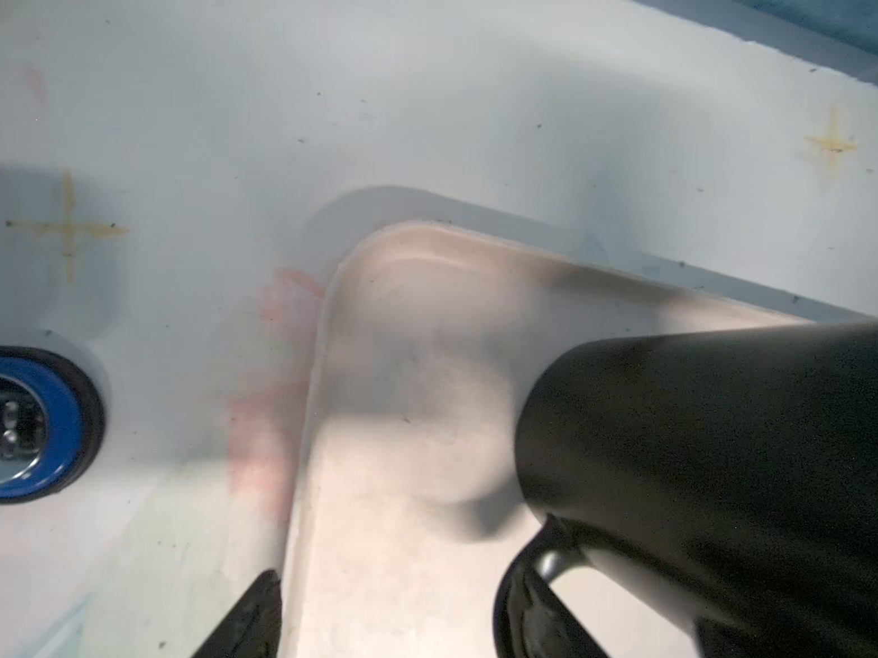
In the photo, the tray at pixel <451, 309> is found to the right of the gripper.
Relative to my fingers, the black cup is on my right.
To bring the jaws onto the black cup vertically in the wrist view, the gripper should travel 37 mm up.
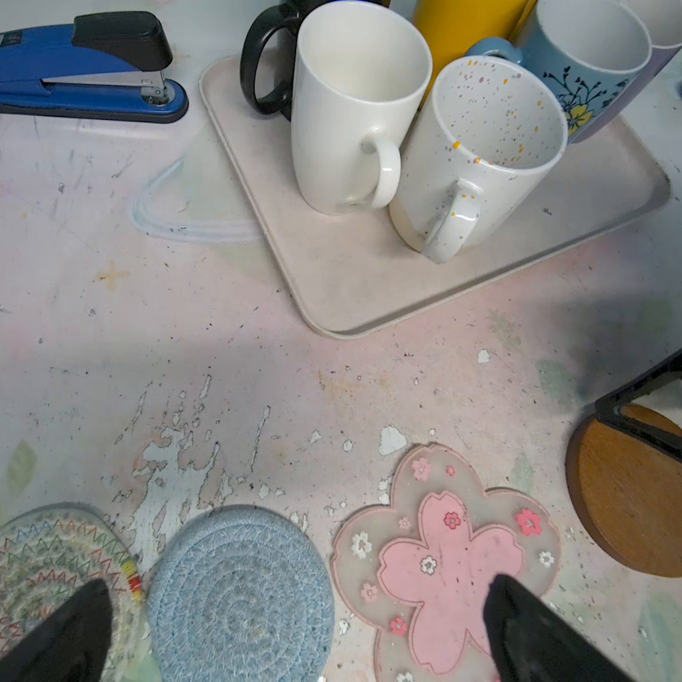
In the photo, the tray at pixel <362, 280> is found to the right of the gripper.
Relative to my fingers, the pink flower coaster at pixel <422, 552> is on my right.
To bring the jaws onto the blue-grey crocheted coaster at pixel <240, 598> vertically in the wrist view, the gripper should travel 128 mm down.
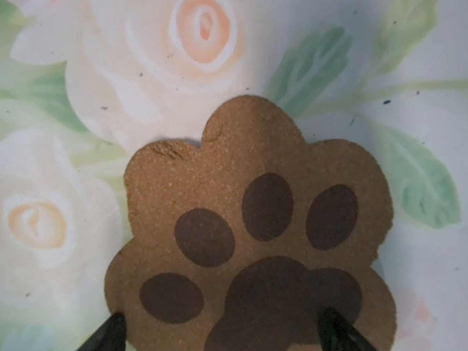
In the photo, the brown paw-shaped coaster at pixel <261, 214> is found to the right of the gripper.
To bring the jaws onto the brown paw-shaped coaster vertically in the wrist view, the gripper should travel 35 mm up.
